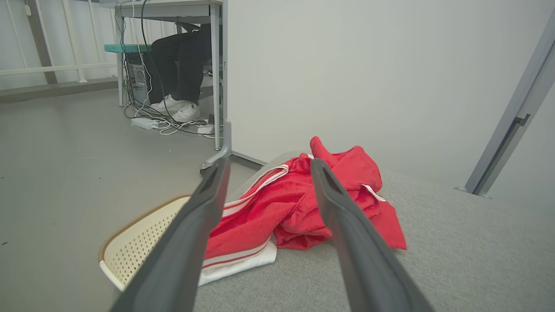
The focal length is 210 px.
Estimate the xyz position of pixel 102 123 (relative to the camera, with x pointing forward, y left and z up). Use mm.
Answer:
(1561, 1309, 201)

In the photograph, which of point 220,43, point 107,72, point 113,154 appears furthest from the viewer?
point 107,72

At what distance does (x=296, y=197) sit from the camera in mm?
283

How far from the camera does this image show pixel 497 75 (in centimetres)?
53.9

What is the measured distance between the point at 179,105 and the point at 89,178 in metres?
0.89

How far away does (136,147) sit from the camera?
49.97 inches

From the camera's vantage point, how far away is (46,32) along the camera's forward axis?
71.74 inches

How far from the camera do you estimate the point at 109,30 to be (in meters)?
2.27

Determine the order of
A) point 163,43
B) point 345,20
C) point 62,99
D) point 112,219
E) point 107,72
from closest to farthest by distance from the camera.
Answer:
point 345,20 → point 112,219 → point 163,43 → point 62,99 → point 107,72

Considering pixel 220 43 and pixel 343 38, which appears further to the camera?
pixel 220 43

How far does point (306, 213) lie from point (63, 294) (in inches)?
29.47

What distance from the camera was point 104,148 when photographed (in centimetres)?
123.3

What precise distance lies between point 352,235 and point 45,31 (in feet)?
9.85

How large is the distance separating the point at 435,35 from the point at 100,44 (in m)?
3.04

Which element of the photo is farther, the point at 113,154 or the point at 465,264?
the point at 113,154

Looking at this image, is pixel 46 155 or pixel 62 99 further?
pixel 62 99

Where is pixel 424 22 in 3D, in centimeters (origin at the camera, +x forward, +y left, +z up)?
(57.4, -41.6, 36.0)

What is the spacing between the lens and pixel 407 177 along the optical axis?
18.31 inches

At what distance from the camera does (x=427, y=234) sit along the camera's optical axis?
0.30 meters

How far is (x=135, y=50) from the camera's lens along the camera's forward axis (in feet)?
5.39

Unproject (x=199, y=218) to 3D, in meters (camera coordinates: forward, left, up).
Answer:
(0.074, 0.027, -0.024)

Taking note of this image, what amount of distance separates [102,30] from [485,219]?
10.753 ft

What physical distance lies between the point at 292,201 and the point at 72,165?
1.34m
